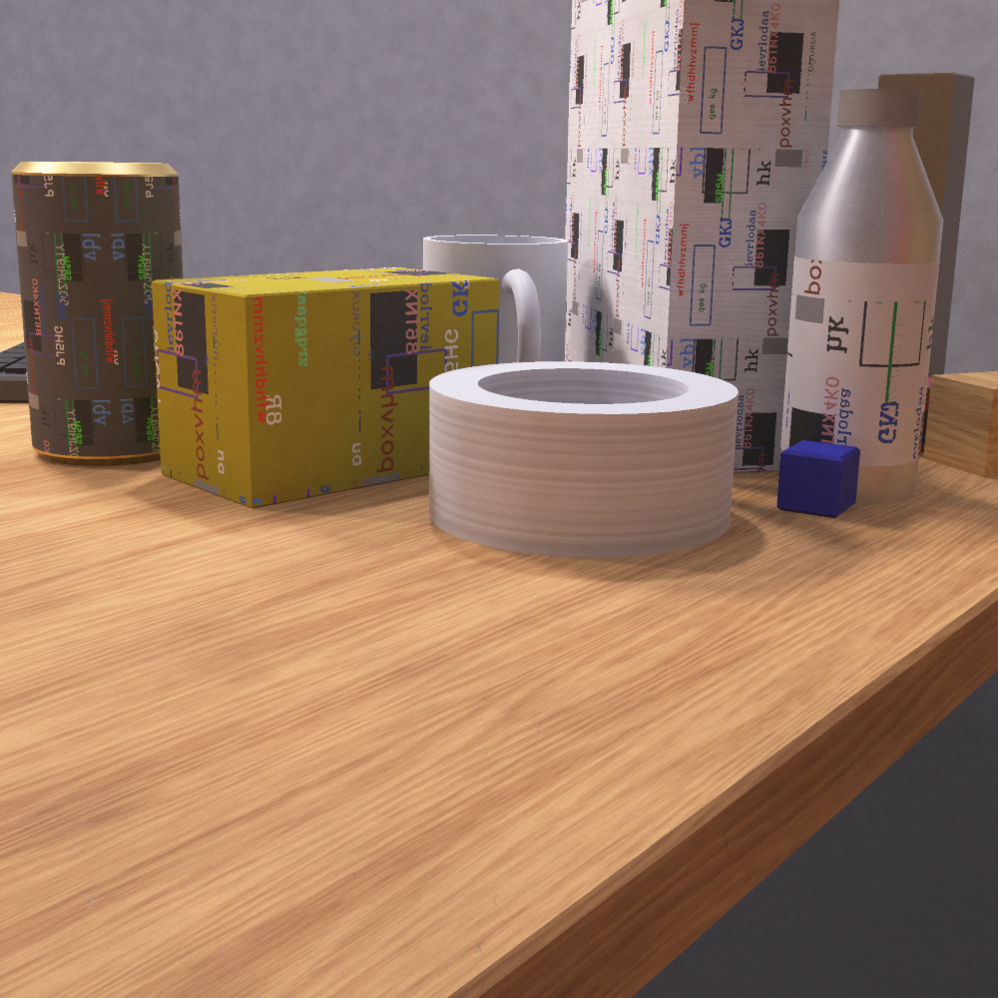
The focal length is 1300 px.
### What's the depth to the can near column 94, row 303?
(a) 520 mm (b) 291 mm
(a)

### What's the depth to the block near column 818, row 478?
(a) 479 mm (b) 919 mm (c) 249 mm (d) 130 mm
(a)

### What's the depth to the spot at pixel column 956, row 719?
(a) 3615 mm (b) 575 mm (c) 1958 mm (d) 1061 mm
(c)

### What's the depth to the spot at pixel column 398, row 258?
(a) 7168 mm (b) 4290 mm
(b)

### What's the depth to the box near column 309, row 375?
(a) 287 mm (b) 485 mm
(b)

